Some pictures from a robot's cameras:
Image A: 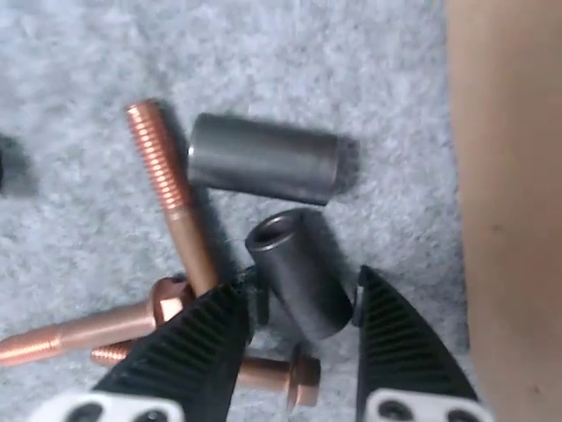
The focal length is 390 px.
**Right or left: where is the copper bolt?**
left

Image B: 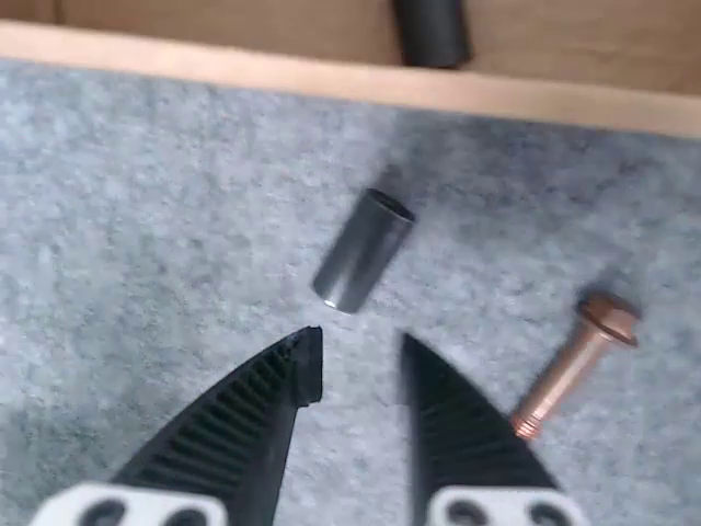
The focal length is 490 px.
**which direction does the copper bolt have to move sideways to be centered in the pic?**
left

